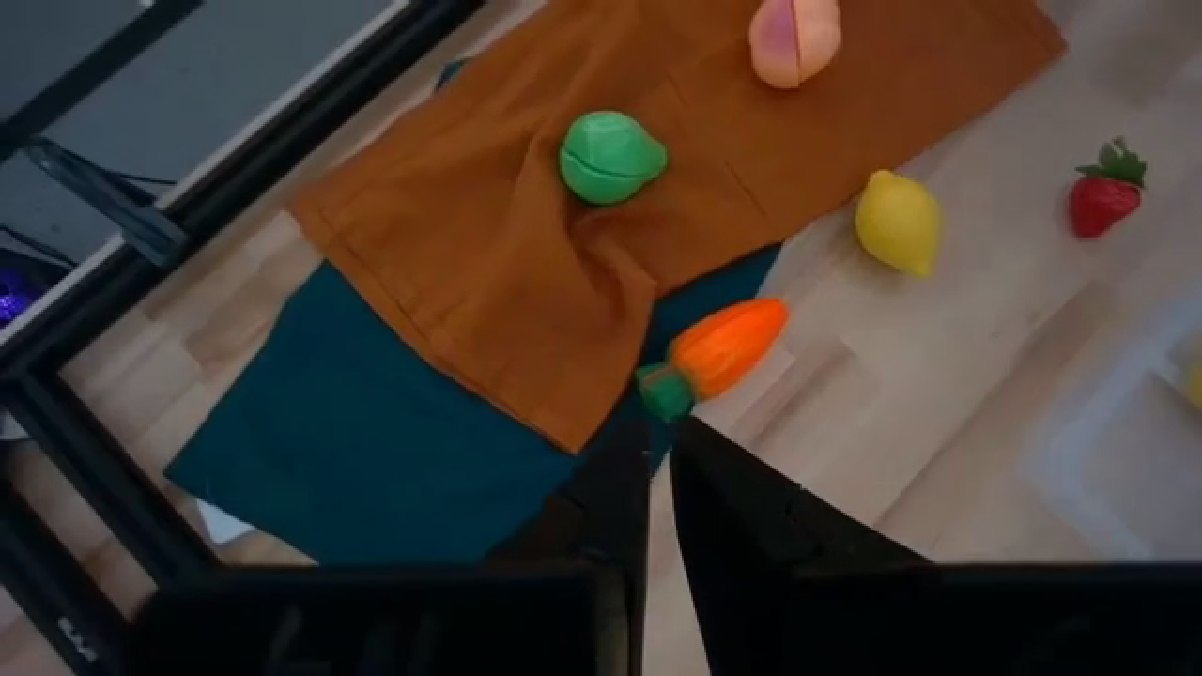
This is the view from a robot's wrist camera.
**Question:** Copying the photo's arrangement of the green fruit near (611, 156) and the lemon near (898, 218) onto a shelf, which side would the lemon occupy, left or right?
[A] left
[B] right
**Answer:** B

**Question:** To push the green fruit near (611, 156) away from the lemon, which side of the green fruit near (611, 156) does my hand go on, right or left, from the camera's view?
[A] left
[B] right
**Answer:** B

